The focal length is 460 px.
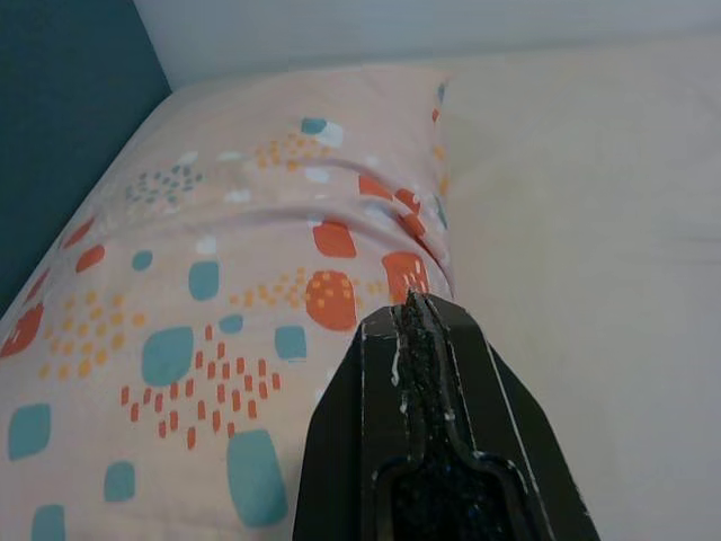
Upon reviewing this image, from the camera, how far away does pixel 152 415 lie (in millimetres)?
163

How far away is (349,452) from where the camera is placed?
6.2 centimetres

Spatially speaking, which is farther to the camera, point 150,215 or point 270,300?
point 150,215

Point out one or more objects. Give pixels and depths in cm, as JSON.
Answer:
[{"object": "patterned pillow", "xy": [202, 293], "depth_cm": 18.9}]

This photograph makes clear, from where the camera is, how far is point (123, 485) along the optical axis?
0.153 metres

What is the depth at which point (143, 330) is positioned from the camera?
7.14 inches

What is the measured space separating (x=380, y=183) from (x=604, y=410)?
179 mm

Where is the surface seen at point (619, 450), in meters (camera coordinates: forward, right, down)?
(0.232, 0.133, 0.094)

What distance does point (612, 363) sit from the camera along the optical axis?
26.4 centimetres

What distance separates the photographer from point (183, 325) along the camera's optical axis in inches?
7.12

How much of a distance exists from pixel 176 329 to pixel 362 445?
0.142 m

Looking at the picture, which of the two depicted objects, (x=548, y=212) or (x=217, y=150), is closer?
(x=217, y=150)

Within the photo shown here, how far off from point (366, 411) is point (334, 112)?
25.4 cm

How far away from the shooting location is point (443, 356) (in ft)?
0.235

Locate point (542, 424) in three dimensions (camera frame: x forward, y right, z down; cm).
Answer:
(6.5, 2.6, 2.2)

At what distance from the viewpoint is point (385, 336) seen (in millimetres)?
78

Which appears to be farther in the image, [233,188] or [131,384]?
[233,188]

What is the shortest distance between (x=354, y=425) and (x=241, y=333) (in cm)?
12.3
